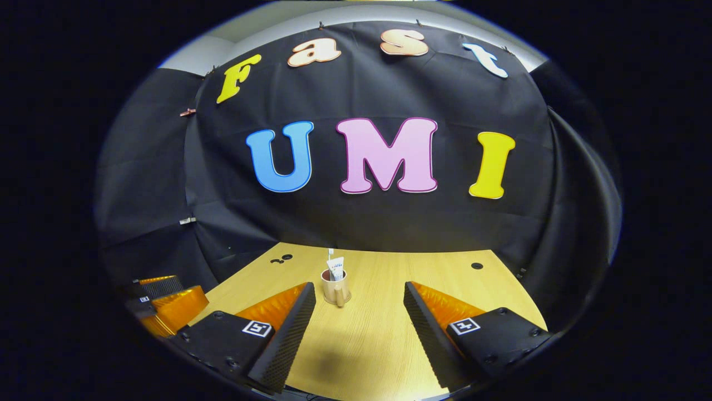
Check the photo: how much farther is the spot at pixel (415,87) than the spot at pixel (439,324)?
A) 166 centimeters
B) 68 centimeters
C) 43 centimeters
D) 106 centimeters
-> C)
camera to the spot at pixel (444,131) longer than camera to the spot at pixel (266,322)?
A) Yes
B) No
-> A)
Distance, the spot at pixel (397,259) to the spot at pixel (302,236)?
A) 28 centimeters
B) 48 centimeters
-> B)
What is the range offset of the spot at pixel (397,259) behind the spot at pixel (437,102)?
A) 22 centimeters
B) 14 centimeters
C) 5 centimeters
D) 9 centimeters
-> A)
Looking at this photo, what's the depth of the spot at pixel (302,236)?
A) 137 centimeters
B) 87 centimeters
-> B)
